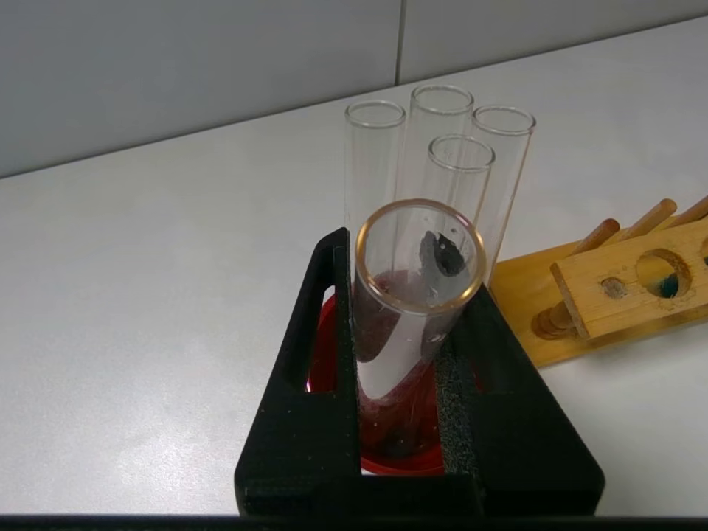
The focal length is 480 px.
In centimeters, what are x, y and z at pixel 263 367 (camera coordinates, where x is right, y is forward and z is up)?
(-5.2, 27.4, -5.9)

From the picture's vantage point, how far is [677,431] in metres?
0.256

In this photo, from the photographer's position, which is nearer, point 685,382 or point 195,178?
point 685,382

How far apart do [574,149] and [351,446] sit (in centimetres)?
31.2

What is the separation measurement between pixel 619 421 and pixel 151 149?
34.0 cm

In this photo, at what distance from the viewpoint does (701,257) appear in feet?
0.672

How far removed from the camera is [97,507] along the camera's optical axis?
248 millimetres

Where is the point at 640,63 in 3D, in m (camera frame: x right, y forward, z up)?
(0.212, 0.353, 0.150)

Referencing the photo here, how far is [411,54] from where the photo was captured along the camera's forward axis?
1.074ft

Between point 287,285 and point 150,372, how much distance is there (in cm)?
9.4

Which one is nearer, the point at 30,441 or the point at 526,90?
the point at 30,441

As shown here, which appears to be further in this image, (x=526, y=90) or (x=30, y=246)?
(x=526, y=90)

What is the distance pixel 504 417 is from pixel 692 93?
0.374 metres

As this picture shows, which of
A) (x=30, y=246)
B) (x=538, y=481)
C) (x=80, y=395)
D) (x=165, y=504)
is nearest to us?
(x=538, y=481)

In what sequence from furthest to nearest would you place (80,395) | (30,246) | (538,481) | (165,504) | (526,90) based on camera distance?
(526,90)
(30,246)
(80,395)
(165,504)
(538,481)

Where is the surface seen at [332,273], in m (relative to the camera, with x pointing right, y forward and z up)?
(-0.005, 0.115, -0.002)

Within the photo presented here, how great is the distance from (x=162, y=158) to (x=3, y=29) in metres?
0.113

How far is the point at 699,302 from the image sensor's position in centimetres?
19.4

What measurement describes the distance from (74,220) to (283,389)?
0.295 metres

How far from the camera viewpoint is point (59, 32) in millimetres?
247

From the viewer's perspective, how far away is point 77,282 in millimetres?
297

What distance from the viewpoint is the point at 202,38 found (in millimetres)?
274

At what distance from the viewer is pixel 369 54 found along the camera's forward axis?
318mm
